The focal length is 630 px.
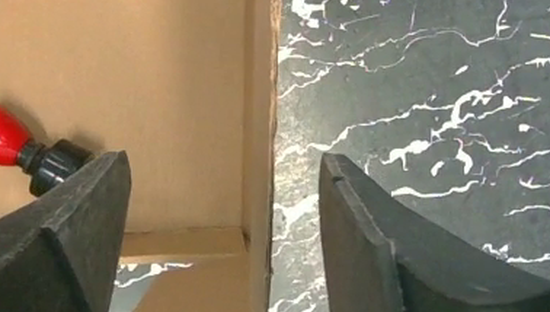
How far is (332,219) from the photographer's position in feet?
0.420

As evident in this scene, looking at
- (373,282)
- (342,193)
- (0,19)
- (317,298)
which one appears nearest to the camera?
(373,282)

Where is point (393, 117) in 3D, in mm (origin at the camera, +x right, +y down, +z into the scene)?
(80, -27, 433)

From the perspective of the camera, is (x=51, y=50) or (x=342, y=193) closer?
(x=342, y=193)

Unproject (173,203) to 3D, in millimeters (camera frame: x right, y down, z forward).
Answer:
(-67, 30, 417)

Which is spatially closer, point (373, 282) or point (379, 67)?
point (373, 282)

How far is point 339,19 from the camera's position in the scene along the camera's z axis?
1.391 ft

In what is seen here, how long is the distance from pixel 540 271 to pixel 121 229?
38.1cm

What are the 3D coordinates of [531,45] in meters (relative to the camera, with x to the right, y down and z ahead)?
(0.179, -0.077, 0.440)

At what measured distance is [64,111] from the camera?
40.6 centimetres

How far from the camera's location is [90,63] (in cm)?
40.6

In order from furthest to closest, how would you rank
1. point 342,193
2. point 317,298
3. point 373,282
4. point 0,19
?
point 317,298 > point 0,19 > point 342,193 > point 373,282

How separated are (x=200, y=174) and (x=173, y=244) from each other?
50 millimetres

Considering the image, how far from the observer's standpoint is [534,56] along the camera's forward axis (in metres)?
0.441

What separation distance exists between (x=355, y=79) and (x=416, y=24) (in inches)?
2.26

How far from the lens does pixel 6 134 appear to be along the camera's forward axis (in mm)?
374

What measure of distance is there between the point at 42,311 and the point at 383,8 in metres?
0.374

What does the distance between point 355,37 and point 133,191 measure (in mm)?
181

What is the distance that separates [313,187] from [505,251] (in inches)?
5.56

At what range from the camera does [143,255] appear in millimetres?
375

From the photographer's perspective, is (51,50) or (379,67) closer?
(51,50)

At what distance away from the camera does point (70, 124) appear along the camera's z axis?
1.335 feet

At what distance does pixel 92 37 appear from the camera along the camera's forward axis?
1.328 feet
